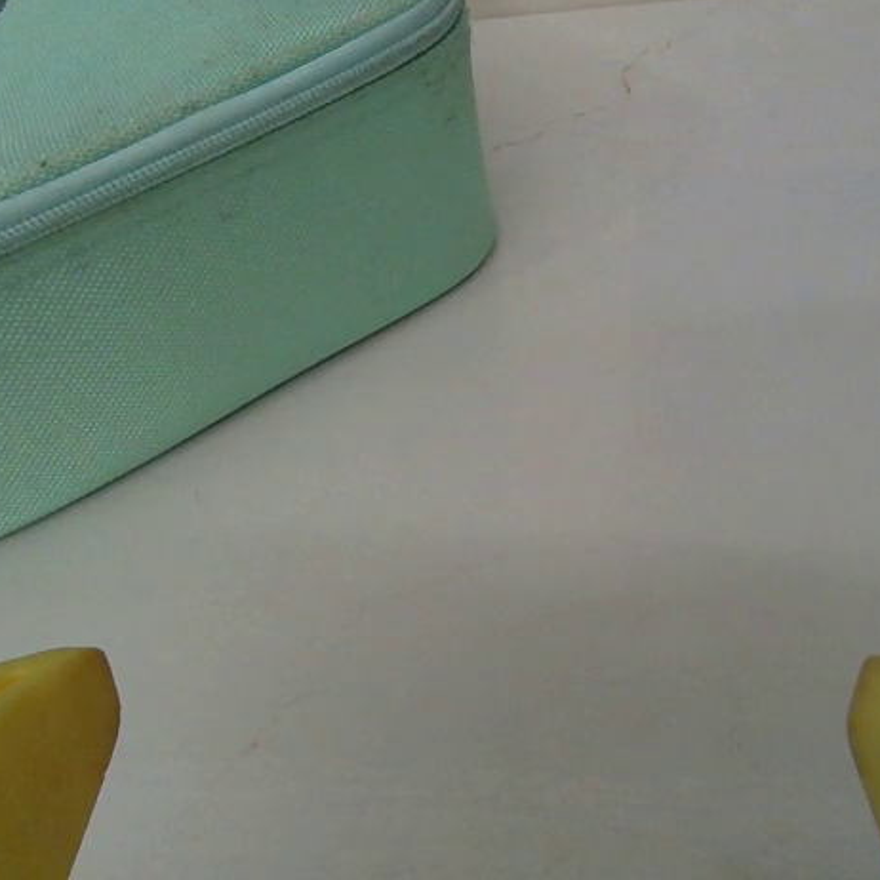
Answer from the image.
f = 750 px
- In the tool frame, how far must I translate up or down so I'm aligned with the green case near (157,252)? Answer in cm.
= up by 2.9
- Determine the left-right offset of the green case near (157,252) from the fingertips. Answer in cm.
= left by 7.7
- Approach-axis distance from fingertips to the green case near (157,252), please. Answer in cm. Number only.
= 10.6
